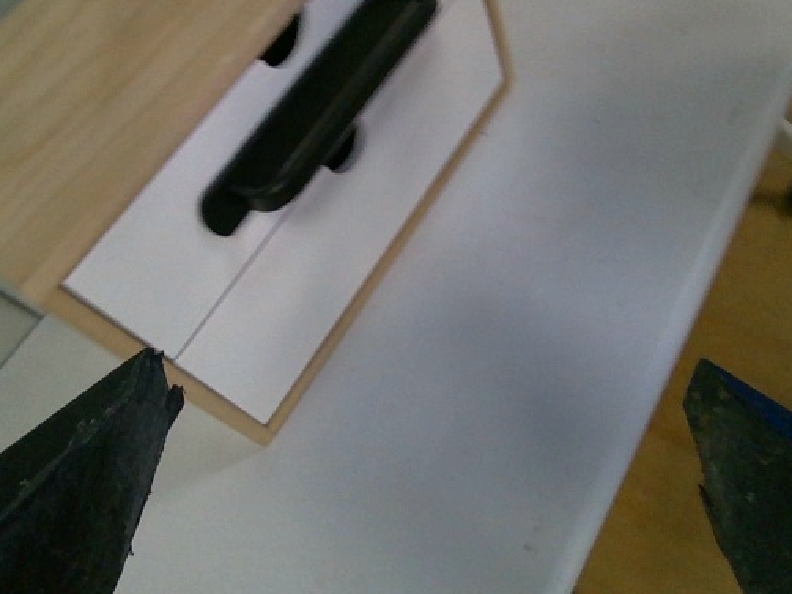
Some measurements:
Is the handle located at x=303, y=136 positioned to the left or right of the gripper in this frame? Left, I think.
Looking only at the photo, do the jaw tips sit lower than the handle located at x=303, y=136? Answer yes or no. Yes.
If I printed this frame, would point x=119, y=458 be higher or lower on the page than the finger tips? In the frame, point x=119, y=458 appears lower than the finger tips.
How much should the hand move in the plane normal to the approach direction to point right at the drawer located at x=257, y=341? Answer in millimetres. The alignment correction needed for the drawer located at x=257, y=341 in the gripper's frame is 71 mm to the left and 162 mm down.
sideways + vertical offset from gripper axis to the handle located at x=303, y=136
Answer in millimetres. You'd move 39 mm to the left and 38 mm down.
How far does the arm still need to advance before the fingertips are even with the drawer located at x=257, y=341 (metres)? Roughly 0.218 m.
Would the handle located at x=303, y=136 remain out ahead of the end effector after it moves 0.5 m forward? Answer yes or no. no
